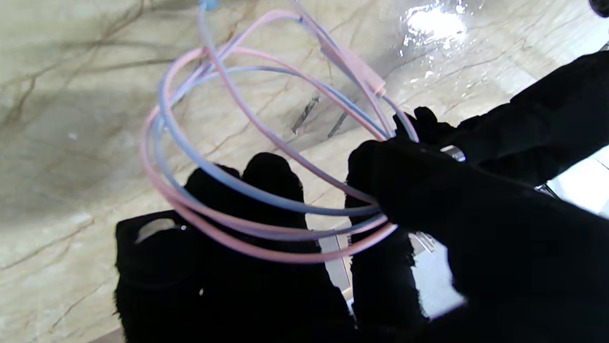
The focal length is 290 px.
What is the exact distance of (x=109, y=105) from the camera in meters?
0.161

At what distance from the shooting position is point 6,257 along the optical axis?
20.2cm

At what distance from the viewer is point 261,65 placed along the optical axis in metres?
0.193

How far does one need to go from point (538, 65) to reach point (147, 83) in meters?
0.630

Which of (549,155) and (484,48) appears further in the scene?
(484,48)

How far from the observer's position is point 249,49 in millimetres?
180

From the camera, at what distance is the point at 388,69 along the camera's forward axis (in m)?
0.276

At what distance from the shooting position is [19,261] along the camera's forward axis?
211 millimetres

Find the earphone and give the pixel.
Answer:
(270, 199)

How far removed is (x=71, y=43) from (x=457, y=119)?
0.522 m

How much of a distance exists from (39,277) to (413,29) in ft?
1.240

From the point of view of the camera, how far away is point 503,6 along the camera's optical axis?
0.299m

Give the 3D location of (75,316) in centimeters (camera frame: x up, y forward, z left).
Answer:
(-15.8, 31.2, 24.9)

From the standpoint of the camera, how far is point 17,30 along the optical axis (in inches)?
4.67

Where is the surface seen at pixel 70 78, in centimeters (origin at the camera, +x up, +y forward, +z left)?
(4.5, 14.2, 11.3)

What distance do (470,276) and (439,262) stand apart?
0.757 metres

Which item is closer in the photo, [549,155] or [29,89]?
[29,89]

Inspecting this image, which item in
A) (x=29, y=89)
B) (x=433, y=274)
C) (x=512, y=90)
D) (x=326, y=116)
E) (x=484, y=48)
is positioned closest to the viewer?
(x=29, y=89)
